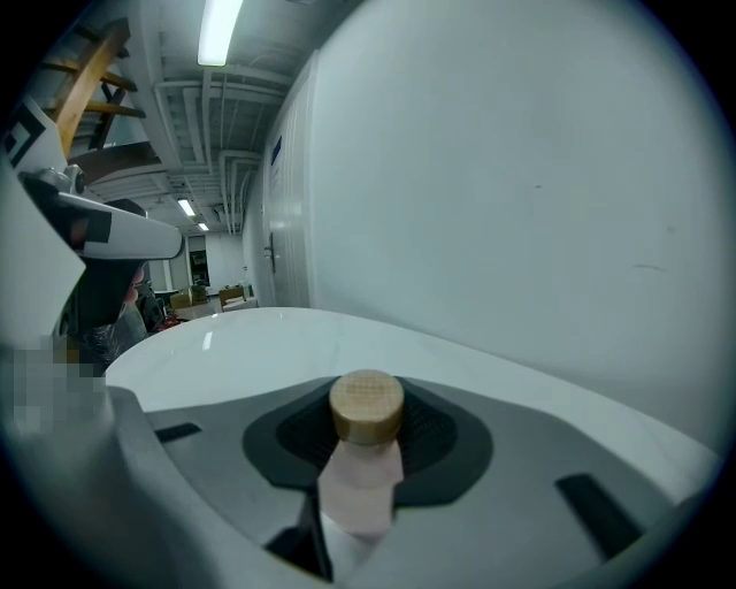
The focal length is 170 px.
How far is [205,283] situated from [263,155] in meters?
2.767

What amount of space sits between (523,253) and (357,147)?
1.452 ft

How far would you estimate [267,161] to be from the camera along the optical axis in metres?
0.988

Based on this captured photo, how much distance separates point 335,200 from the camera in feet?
1.564

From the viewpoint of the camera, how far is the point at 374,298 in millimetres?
419

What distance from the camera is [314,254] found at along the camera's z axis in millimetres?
637

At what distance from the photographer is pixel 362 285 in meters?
0.445

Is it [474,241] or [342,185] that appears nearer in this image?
[474,241]

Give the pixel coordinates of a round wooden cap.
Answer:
(367, 405)

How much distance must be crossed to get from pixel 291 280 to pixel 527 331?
0.961 m

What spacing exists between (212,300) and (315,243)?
3754 mm

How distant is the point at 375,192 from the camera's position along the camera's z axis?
13.98 inches

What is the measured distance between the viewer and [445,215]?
25.2 centimetres

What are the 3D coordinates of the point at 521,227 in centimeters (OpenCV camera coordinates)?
(19.9, -9.0, 17.3)

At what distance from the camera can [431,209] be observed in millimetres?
267

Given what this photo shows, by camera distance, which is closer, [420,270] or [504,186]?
[504,186]

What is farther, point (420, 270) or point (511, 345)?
point (420, 270)

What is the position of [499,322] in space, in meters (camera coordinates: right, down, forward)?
(0.191, 0.037, 0.215)
